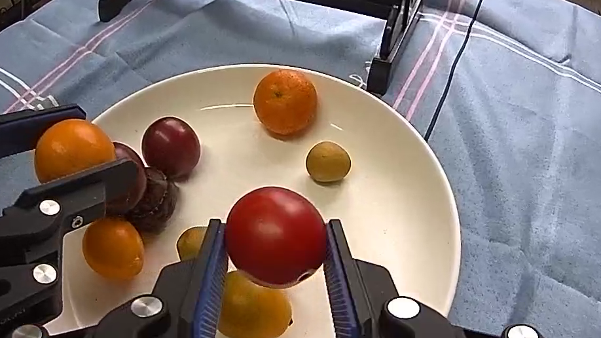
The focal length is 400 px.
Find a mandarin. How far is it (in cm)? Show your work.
Location: (286, 95)
Edges: (285, 69), (285, 135)
Span in pixels = 135 - 69 = 66 px
Real span ≈ 4.5 cm
Depth = focal length × real span / span in pixels = 400 × 4.5 / 66 = 27.3 cm
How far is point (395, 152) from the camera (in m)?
0.249
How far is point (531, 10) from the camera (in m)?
0.408
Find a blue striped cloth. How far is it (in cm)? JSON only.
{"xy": [588, 146], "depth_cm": 26.5}
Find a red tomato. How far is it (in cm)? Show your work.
Location: (275, 232)
Edges: (235, 203), (316, 269)
Span in pixels = √((316 - 235)² + (269 - 203)²) = 104 px
Real span ≈ 3.1 cm
Depth = focal length × real span / span in pixels = 400 × 3.1 / 104 = 11.9 cm
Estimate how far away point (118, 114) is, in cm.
28.0
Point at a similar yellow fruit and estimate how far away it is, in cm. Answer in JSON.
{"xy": [257, 314], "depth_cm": 17.1}
